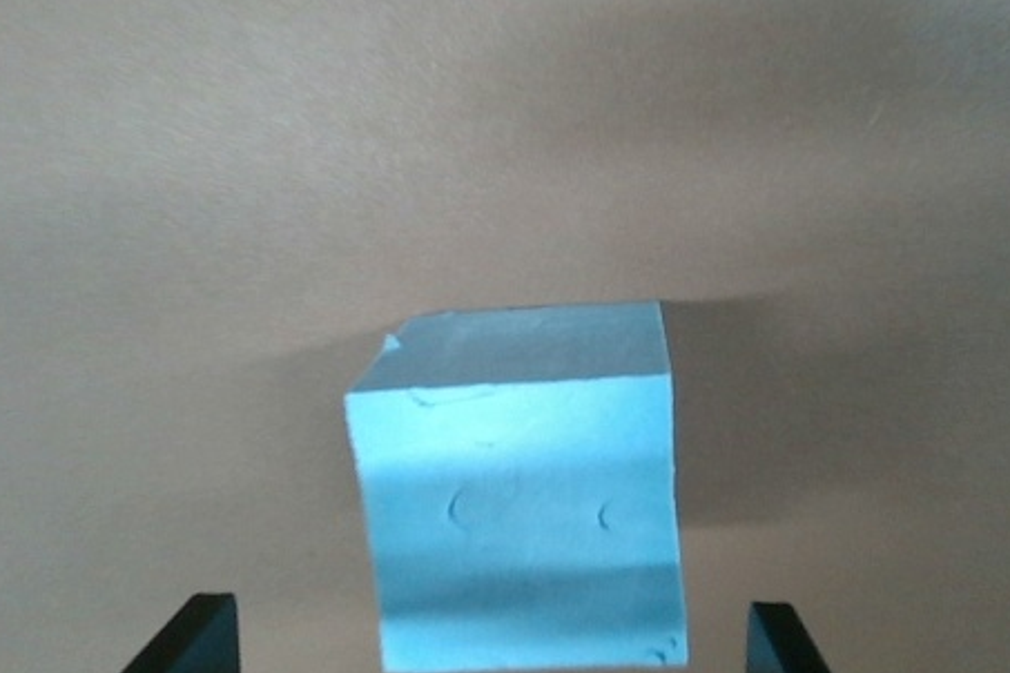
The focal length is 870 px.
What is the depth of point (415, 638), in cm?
15.8
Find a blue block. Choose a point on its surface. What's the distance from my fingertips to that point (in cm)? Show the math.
Where the fingertips would meet: at (494, 652), depth ≈ 16.4 cm
Blue block: at (520, 484), depth ≈ 15.0 cm
Ahead = object depth - fingertip depth = 15.0 - 16.4 = -1.4 cm
Right of the fingertips ≈ 0.5 cm
Down from the fingertips ≈ -3.5 cm
Distance = sqrt(ahead^2 + right^2 + down^2) = sqrt((-1.4)^2 + 0.5^2 + (-3.5)^2) = 3.8 cm
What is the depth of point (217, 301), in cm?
20.6
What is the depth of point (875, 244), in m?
0.193
